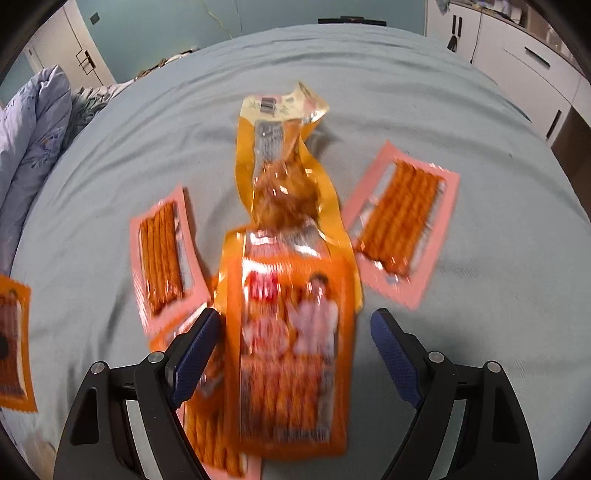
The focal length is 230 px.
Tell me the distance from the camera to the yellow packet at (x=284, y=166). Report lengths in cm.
12.9 centimetres or so.
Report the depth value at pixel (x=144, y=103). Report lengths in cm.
I'd say 31.7 centimetres.
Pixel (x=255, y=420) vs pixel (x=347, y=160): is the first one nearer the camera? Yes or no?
Yes
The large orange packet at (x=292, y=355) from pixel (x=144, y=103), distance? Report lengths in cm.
Best guess: 51.0 centimetres.
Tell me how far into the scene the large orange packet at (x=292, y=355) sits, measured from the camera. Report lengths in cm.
Somewhere near 10.0 centimetres.
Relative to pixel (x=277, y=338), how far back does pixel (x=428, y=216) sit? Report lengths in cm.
Something like 2.1 centimetres.
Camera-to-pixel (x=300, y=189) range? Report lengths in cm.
Estimated at 12.4 centimetres.
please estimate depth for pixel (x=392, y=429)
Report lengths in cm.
I'd say 8.2 centimetres.
